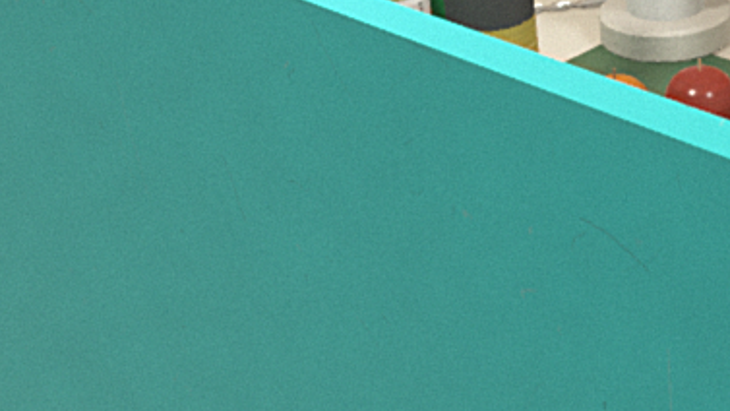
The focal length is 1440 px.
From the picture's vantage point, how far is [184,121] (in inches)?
29.52

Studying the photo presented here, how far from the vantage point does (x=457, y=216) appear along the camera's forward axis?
58.2cm

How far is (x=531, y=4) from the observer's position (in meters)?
1.192

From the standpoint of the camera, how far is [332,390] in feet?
2.440

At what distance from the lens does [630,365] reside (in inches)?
20.84
